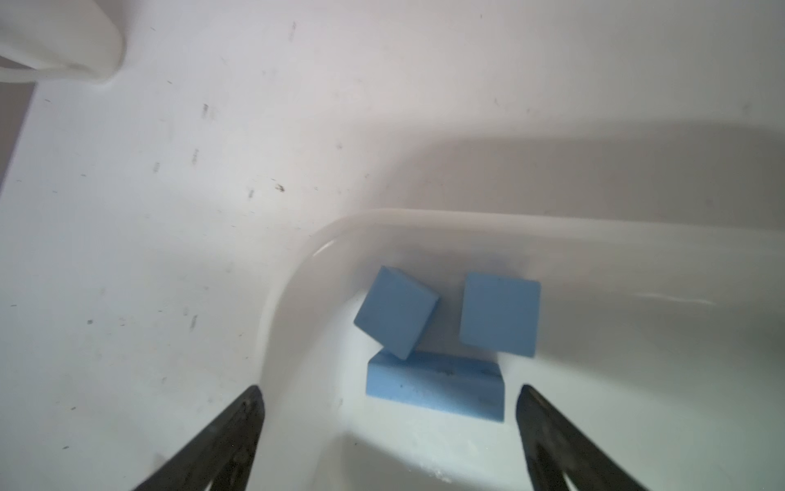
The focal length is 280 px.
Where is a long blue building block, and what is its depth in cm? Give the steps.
Position in the image: (442, 382)
Opposite edges: (368, 369), (504, 393)
Apparent span = √((504 - 368)² + (393 - 369)²) = 138 px
Real span ≈ 5.9 cm
Distance = focal length · real span / apparent span = 280 · 5.9 / 138 = 12.0 cm
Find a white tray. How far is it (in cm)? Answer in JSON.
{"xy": [658, 363], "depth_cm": 12.3}
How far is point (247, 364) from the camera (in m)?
0.181
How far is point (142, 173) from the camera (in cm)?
22.6
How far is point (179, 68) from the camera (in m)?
0.229
